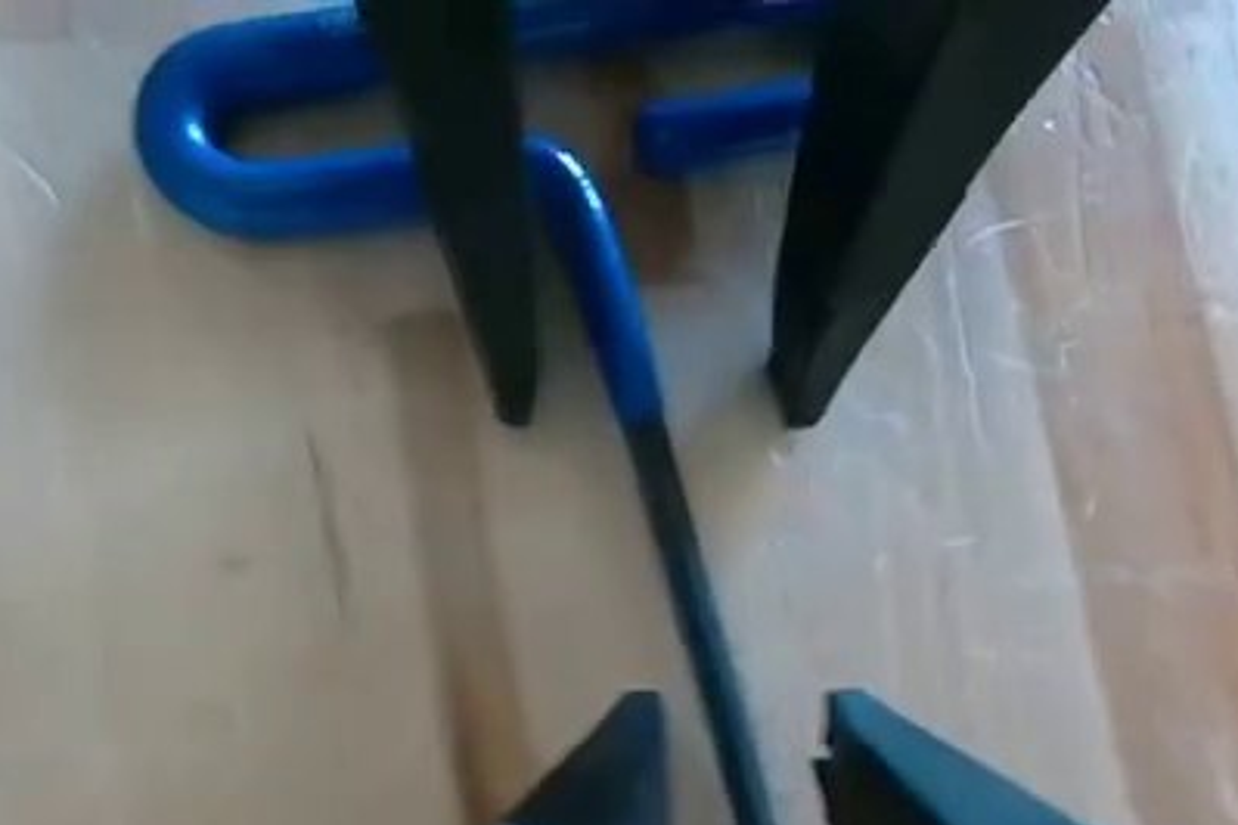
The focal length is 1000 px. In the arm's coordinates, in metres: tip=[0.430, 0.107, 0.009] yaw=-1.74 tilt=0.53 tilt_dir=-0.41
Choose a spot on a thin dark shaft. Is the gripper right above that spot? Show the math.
Thin dark shaft: pixel (650, 445)
Going straight down, the gripper lands at: (723, 732)
Error right in the image ≈ -0.009 m
Error up in the image ≈ 0.037 m
Image right, in the arm's axes = (cos(yaw), sin(yaw)) = (cos(-1.74), sin(-1.74)) = (-0.168, -0.986)
Image up, in the arm's axes = (-sin(yaw), cos(yaw)) = (0.986, -0.168)
Move = error right × image right + error up × image up = -0.009 × (-0.168, -0.986) + 0.037 × (0.986, -0.168) = (0.038, 0.003) m
Goal = tip + move = (0.430, 0.107) + (0.038, 0.003) = (0.468, 0.110) m
Distance to move = √(0.038² + 0.003²) = 0.038 m
Lined up (within 0.02 m)? 0.038 ≥ 0.02, so no
